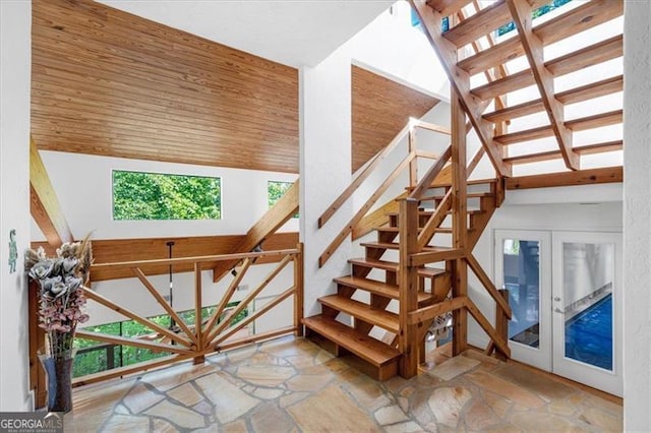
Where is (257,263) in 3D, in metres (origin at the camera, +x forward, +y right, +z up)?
(6.18, -1.33, -0.93)

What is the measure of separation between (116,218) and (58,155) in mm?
999

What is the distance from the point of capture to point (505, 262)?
451 cm

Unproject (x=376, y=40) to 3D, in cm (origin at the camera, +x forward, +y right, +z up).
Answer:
(371, 61, 209)

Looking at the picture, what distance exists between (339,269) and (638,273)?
9.05ft

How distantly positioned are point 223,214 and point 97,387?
3.18m

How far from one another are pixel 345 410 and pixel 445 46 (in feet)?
9.28

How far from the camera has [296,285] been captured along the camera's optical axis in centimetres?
319

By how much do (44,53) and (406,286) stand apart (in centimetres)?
374

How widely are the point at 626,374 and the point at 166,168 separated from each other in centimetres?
504

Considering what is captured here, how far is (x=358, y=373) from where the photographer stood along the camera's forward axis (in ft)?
8.09

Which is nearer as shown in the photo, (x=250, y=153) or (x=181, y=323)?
(x=181, y=323)

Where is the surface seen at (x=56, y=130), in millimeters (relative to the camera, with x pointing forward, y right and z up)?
(3551, -3048, 974)

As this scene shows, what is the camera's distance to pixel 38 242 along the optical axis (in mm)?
3836

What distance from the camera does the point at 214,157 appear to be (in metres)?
4.82

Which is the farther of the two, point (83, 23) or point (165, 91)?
point (165, 91)

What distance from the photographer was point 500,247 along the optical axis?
454 centimetres

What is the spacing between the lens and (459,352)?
2.84 metres

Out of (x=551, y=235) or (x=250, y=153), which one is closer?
(x=551, y=235)

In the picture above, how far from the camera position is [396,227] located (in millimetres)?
3699

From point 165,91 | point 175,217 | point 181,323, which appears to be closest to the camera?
point 181,323

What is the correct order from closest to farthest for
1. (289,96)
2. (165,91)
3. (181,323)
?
(181,323) < (165,91) < (289,96)

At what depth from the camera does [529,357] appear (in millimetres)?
4281
